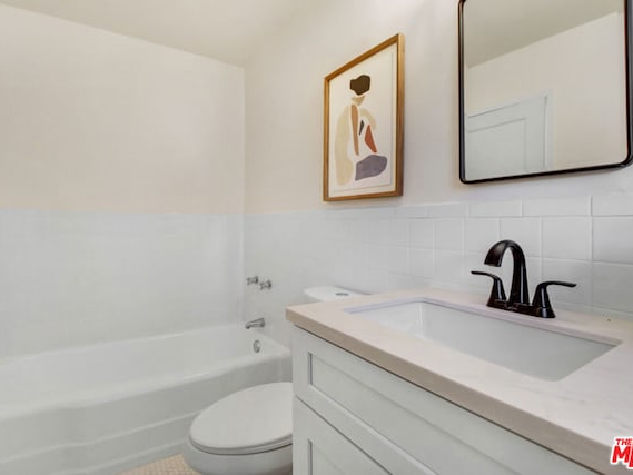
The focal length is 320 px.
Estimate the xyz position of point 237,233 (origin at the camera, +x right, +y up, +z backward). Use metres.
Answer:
(-0.64, 0.04, -2.60)

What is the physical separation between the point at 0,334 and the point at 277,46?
240 cm

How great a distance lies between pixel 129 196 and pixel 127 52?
0.96 metres

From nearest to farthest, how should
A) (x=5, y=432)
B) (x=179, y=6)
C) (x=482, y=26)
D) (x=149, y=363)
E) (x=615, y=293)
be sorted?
(x=615, y=293) < (x=482, y=26) < (x=5, y=432) < (x=179, y=6) < (x=149, y=363)

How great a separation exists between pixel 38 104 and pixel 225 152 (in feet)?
3.77

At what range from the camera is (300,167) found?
1.91 meters

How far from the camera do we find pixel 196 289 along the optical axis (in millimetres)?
2429

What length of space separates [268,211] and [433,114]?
4.39ft

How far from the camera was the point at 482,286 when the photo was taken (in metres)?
1.03

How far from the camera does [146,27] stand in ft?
6.66

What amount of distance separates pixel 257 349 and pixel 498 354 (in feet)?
5.42

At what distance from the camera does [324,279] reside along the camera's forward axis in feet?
5.63

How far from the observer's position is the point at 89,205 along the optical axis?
80.5 inches

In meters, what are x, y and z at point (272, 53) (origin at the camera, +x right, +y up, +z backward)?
(-0.30, 1.24, -2.18)

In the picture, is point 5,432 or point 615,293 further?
point 5,432

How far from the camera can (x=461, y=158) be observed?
3.52 ft

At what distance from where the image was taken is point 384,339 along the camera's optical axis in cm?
63

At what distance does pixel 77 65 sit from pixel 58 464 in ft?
7.23

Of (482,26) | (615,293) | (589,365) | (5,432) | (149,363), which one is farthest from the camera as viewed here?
(149,363)

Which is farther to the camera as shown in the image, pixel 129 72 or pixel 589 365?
pixel 129 72

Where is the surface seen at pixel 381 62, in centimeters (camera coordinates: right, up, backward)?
(27, 72, -136)

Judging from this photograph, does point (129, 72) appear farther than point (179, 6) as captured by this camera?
Yes

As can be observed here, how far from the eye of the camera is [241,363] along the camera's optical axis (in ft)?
6.00
